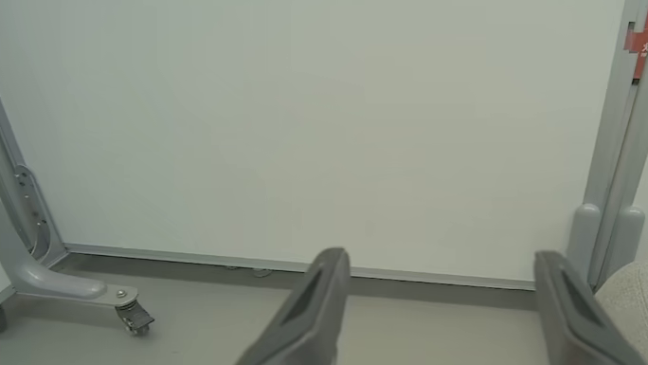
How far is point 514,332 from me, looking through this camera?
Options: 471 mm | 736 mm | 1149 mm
736 mm

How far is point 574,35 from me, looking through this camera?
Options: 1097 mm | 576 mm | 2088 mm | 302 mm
576 mm

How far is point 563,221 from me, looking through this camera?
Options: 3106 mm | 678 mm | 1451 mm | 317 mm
678 mm

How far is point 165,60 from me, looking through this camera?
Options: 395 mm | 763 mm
763 mm

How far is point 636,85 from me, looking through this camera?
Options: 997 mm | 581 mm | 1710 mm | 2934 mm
581 mm

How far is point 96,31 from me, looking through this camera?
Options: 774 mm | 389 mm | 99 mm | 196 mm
774 mm

